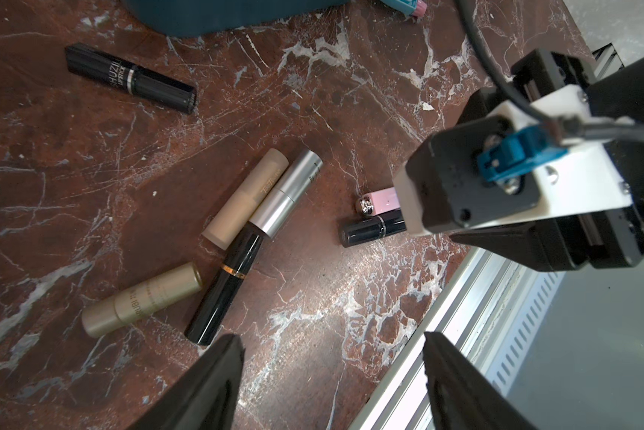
direction to move the beige tube located at 245,209 to reach the gold tube located at 141,301, left or right: left
Best lateral move for the gripper to clear the silver tube located at 288,193: right.
The way the gold tube located at 141,301 must go, vertically in the frame, to land at the beige tube located at 245,209 is up.
